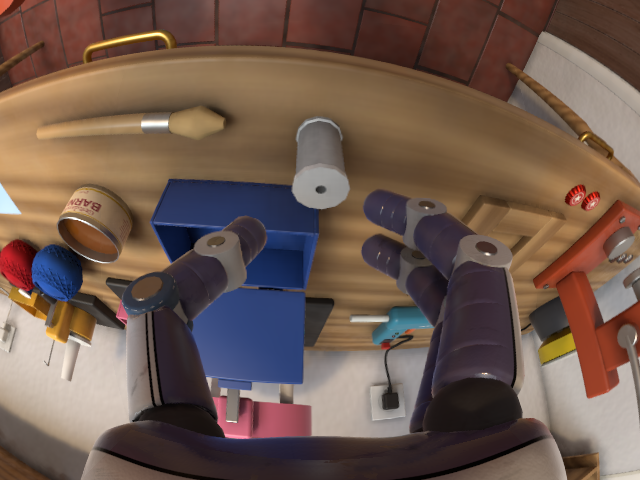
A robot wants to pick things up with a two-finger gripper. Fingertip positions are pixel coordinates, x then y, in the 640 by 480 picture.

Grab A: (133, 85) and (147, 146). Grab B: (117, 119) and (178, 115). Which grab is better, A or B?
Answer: A

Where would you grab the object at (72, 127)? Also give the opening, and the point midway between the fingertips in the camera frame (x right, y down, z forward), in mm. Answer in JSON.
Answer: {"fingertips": [[108, 98], [120, 139]], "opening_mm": 35, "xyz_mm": [-141, -82, 144]}

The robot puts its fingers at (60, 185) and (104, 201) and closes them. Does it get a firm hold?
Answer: No

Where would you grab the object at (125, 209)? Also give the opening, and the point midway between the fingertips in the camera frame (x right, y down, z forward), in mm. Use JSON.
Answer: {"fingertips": [[69, 181], [142, 229]], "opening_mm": 88, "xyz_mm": [-195, -31, 202]}

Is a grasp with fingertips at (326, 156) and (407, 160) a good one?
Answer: No

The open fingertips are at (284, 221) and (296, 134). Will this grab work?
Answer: No

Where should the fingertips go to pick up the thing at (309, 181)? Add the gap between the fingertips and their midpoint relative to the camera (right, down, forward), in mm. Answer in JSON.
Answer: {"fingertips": [[278, 156], [362, 153]], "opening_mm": 50, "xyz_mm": [0, -51, 160]}

